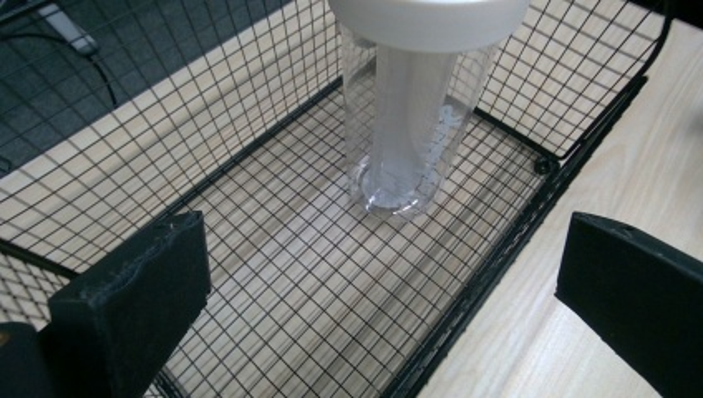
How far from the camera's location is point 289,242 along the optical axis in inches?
10.58

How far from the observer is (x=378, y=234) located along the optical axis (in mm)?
273

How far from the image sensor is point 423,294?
0.826 feet

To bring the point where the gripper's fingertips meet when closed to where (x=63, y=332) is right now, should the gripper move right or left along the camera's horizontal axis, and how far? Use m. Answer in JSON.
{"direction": "left", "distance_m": 0.052}

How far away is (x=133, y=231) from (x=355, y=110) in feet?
0.66

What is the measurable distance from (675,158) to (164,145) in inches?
17.35

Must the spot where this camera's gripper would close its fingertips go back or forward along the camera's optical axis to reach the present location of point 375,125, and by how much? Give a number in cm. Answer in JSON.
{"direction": "forward", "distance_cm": 7.2}

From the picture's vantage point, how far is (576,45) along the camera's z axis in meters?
0.38

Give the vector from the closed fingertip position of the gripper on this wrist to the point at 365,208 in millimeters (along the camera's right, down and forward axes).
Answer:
(1, -1, 156)

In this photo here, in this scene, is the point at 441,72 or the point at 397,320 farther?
the point at 397,320

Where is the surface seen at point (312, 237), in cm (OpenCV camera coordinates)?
(-2.9, 2.9, 27.1)

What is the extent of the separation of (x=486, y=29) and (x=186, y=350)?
0.25 meters

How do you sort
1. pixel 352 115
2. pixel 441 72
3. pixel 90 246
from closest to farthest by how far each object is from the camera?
pixel 441 72, pixel 352 115, pixel 90 246

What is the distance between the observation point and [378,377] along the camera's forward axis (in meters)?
0.23

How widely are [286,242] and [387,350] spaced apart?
0.341 feet

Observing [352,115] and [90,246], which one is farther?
[90,246]

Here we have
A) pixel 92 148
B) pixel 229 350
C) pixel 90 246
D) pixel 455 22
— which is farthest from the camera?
pixel 92 148

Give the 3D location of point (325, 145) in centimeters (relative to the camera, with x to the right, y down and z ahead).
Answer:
(-2.2, -4.7, 31.2)

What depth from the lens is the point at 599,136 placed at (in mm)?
190

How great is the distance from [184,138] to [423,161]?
218 mm

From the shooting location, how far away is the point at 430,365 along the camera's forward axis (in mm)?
136

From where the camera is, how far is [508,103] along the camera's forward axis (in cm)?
33.8

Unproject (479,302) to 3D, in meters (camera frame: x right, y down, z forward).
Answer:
(0.053, 0.042, 0.147)

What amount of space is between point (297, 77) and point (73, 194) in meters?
0.21

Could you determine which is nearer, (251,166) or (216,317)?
(216,317)

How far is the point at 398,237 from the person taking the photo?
27.1 cm

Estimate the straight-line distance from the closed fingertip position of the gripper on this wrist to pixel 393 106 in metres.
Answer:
0.07
